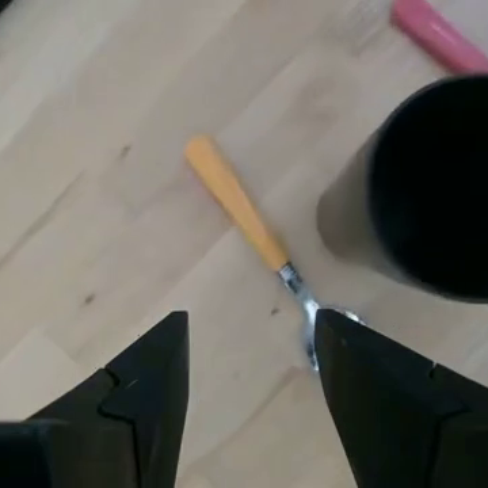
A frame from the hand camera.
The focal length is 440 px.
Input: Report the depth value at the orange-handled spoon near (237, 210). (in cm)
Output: 27.7 centimeters
